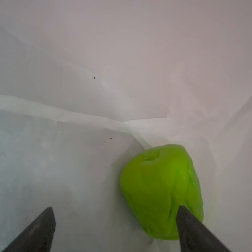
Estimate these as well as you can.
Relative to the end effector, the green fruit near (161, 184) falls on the right.
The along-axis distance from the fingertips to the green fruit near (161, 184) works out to 1.1 inches.
